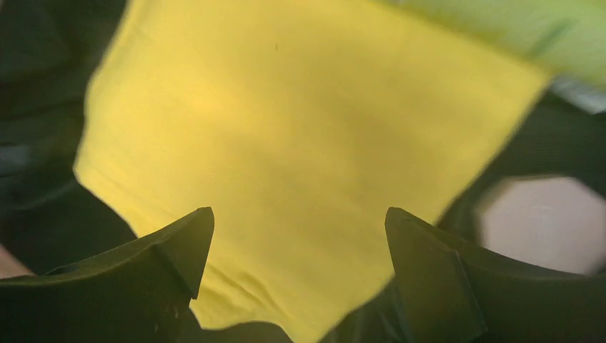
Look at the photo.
Are the gripper fingertips closer than 0.3m to the yellow-green tube located at (x=548, y=30)? yes
